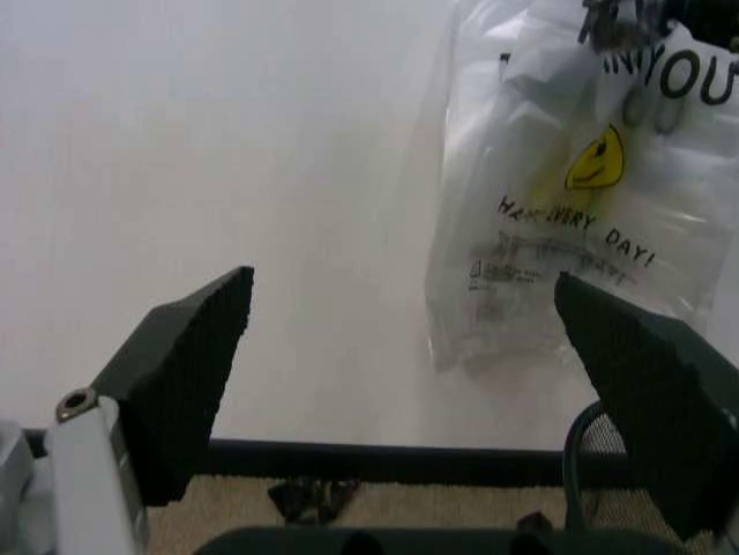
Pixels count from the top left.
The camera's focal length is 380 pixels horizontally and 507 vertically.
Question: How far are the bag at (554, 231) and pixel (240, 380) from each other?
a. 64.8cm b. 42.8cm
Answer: b

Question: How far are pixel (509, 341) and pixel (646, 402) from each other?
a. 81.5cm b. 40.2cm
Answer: b

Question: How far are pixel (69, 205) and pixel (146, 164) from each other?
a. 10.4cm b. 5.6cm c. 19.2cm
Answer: a

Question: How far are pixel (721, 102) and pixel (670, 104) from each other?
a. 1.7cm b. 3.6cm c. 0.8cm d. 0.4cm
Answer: b

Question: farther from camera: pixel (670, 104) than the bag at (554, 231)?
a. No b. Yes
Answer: a

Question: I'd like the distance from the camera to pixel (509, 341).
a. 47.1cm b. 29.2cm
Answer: a

